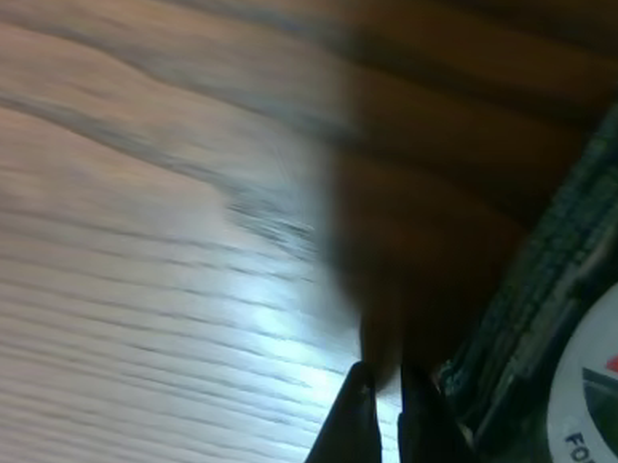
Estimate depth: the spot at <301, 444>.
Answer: 11.0 centimeters.
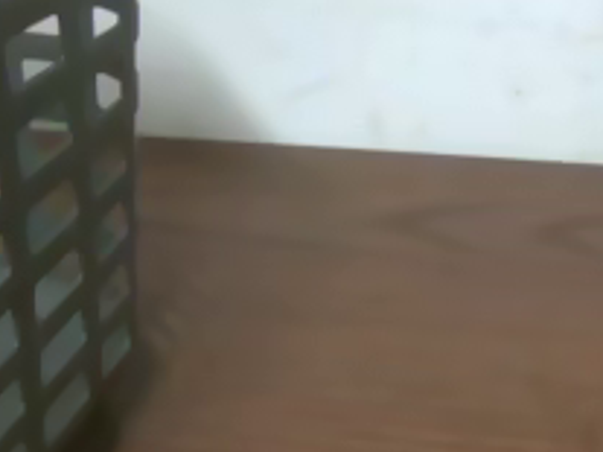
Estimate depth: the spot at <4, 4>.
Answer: 23.9 centimeters.
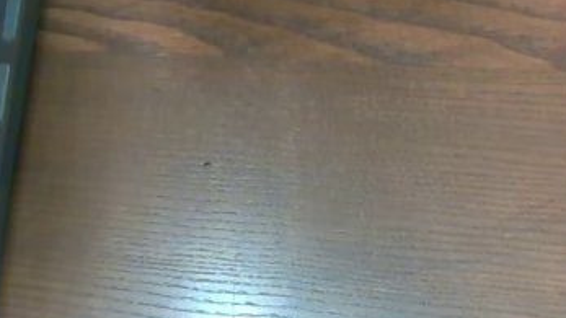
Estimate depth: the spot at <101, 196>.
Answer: 27.0 centimeters.
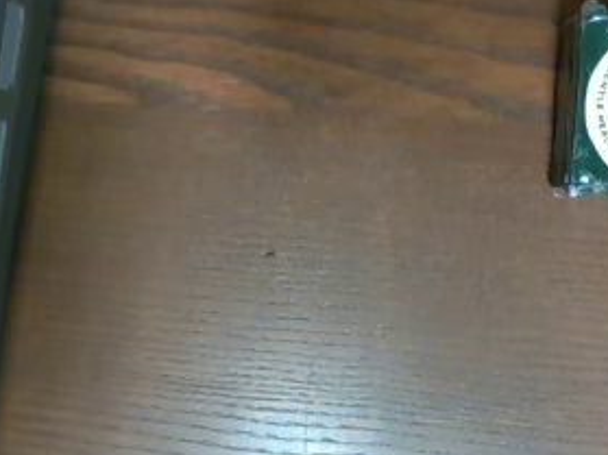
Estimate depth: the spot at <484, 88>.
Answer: 26.2 centimeters.
